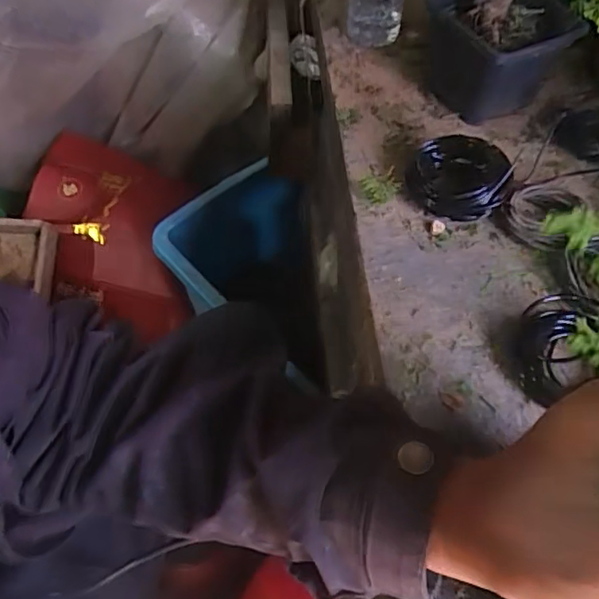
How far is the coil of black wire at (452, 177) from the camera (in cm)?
51.7
